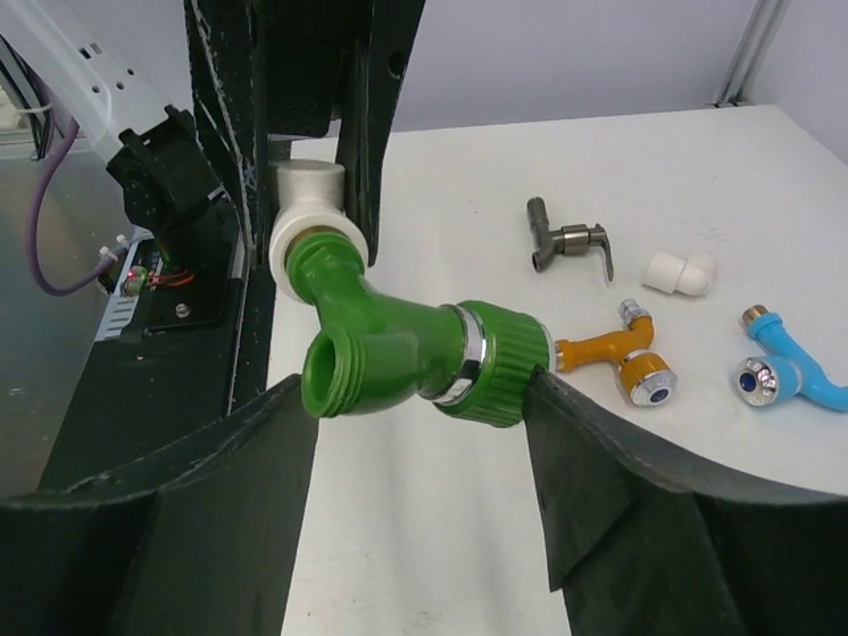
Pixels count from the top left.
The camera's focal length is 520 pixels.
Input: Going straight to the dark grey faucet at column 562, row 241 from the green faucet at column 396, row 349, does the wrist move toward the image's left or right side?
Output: right
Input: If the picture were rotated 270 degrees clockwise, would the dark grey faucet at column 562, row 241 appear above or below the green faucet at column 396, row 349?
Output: above
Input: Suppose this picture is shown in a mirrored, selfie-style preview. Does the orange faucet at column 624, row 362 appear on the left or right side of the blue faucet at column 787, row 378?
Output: right
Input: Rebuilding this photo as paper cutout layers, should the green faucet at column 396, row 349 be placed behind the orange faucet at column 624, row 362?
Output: no
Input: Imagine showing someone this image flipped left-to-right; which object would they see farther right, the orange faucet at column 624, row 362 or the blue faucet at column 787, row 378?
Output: the orange faucet
